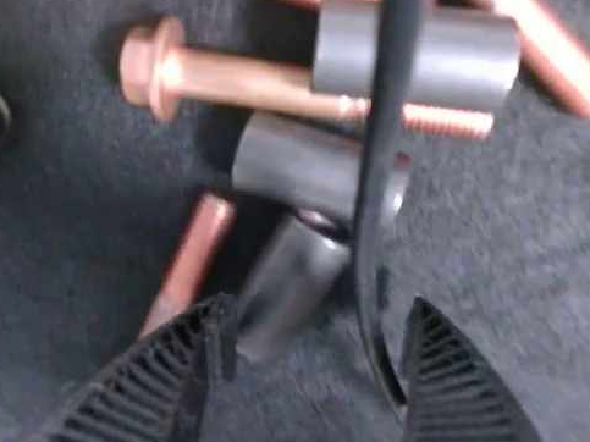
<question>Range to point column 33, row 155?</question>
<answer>Roughly 5.5 in.</answer>
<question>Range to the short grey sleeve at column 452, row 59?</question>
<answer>Roughly 4.0 in.</answer>
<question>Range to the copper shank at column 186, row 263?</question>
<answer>Roughly 5.3 in.</answer>
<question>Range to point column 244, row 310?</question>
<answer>Roughly 5.2 in.</answer>
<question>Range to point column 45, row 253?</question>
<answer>Roughly 5.7 in.</answer>
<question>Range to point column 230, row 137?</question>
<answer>Roughly 5.1 in.</answer>
